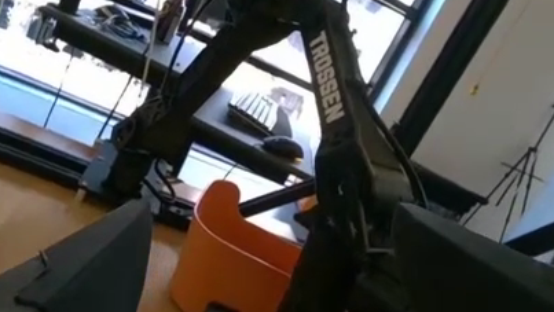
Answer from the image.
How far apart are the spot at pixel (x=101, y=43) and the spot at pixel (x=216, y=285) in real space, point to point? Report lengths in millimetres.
About 804 mm apart.
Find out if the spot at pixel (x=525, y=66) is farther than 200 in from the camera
no
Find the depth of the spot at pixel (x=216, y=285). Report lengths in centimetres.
Looks like 49.7 cm.
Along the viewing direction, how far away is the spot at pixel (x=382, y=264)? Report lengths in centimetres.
Around 36.5 cm.
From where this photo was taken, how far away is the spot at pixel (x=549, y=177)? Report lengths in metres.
Maybe 3.354 m.
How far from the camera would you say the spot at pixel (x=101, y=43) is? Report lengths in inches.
Around 42.0 in.
